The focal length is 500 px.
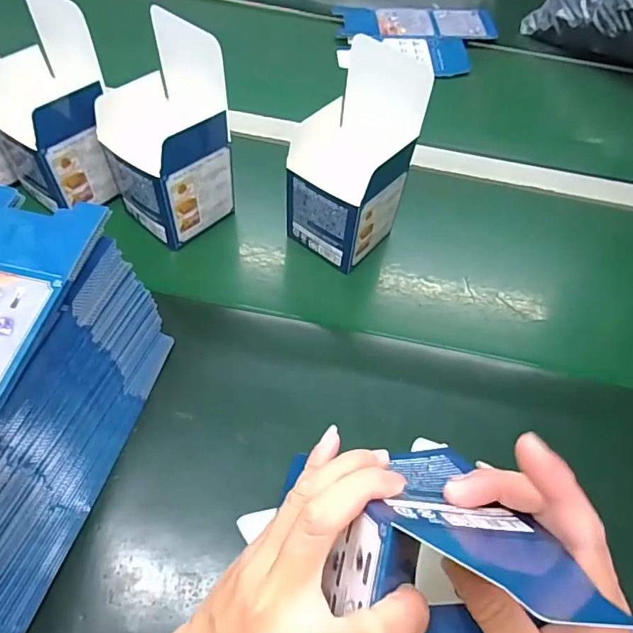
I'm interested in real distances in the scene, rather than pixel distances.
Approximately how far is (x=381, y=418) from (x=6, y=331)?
0.277 m

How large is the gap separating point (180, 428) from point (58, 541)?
11.1 cm

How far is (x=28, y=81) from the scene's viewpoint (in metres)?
0.471

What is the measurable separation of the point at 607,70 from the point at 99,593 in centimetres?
90.1

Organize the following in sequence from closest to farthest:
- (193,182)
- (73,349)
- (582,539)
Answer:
(582,539) < (73,349) < (193,182)

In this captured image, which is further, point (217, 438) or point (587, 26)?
point (587, 26)

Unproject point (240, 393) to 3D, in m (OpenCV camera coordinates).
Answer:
(-0.065, 0.066, 0.425)

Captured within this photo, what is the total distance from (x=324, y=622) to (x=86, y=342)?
0.244 metres

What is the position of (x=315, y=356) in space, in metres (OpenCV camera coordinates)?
(0.000, 0.035, 0.442)

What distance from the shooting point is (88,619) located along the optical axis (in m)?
0.335

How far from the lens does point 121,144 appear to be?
44.3 centimetres

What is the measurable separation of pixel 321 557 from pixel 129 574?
22.2cm

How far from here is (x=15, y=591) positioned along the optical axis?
1.049ft

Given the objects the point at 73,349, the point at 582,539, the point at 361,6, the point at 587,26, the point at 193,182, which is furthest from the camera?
the point at 361,6

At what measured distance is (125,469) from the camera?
384 mm

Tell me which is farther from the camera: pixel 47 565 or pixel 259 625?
pixel 47 565

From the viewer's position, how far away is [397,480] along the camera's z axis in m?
0.221

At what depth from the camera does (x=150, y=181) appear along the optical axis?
0.448 metres

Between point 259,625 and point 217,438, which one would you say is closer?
point 259,625

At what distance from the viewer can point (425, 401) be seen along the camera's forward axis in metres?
0.420

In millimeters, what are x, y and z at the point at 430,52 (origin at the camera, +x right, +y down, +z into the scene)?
(158, -366, 690)

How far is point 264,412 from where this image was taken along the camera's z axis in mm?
419

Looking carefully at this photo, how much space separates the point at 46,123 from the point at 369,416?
0.376 meters
